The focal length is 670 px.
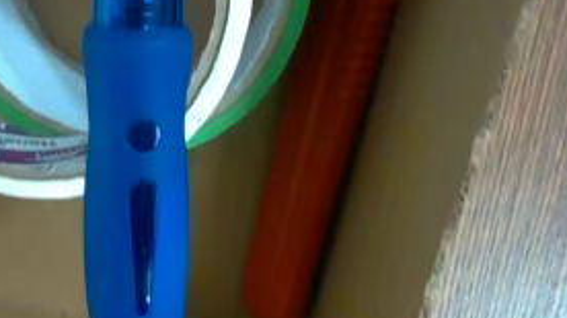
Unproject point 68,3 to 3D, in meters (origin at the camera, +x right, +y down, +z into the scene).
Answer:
(-0.066, -0.048, 0.200)

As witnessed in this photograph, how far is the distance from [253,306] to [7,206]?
95 mm

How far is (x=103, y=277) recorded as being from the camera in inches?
2.76

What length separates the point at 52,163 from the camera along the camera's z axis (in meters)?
0.15

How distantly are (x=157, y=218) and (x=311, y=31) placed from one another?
141 mm

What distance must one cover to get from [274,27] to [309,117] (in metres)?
0.06

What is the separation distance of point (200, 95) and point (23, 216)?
0.383 feet

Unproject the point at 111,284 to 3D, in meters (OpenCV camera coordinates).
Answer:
(-0.019, 0.014, 0.070)

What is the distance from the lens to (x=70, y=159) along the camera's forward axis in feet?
0.50

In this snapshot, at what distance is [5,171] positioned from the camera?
0.14m

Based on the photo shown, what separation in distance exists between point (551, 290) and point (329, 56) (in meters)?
0.11

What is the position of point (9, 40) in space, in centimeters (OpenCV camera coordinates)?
(-7.5, -3.3, 17.6)

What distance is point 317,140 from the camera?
0.694ft

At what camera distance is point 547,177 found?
0.23m

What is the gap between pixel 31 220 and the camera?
226 mm

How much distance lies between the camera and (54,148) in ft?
0.52

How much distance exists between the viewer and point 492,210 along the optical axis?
23.1 cm
